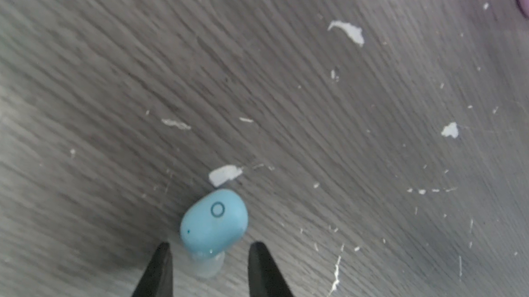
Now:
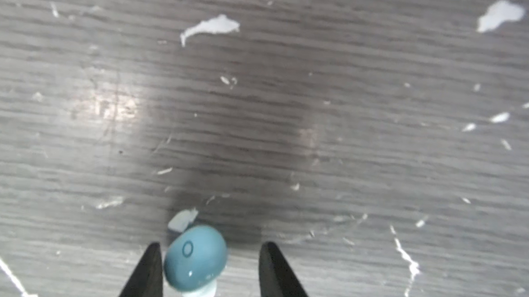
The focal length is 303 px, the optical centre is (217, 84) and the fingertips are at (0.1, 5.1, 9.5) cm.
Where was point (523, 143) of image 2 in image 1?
[421, 213]
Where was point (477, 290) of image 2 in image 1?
out of view
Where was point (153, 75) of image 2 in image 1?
[297, 34]
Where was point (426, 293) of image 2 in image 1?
out of view
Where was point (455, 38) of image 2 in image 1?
[433, 131]
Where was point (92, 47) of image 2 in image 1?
out of view
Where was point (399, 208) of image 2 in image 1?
[355, 231]
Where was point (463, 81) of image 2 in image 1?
[422, 159]
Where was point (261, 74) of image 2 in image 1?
[352, 86]
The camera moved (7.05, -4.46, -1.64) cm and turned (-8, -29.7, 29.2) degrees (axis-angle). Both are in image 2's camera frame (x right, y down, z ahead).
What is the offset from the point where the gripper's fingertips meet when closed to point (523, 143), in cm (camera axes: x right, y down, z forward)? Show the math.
Match in image 1: (421, 213)
Lens distortion: small
Corrected for the turn = (421, 213) rotated by (8, 29.7, -29.2) degrees = (887, -17)
Disparity in x = 887 - 523 = 364 px
Pixels from centre = 887 - 217 = 670 px
Depth = (focal length × move right - pixels from centre × move ahead) / disparity = (303 × 7.05 - 670 × (-1.64)) / 364 = (2136.15 - (-1098.8)) / 364 = 3234.95 / 364 = 8.9 cm
Right of the camera ≈ 9.1 cm
Down from the camera ≈ 1.6 cm
From the fingertips = (right, down, depth) - fingertips = (9.1, 1.6, 8.9) - (0.1, 5.1, 9.5) = (9.0, -3.5, -0.6) cm
If I closed now, would that point be between the fingertips? no
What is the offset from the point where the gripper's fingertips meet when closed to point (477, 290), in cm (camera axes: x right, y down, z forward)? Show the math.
Match in image 1: out of view, so can't triangulate
Depth ≈ 10.9 cm
Right of the camera ≈ 9.5 cm
Down from the camera ≈ 6.9 cm
From the fingertips = (right, down, depth) - fingertips = (9.5, 6.9, 10.9) - (0.1, 5.1, 9.5) = (9.4, 1.8, 1.4) cm
If I closed now, would that point be between the fingertips? no
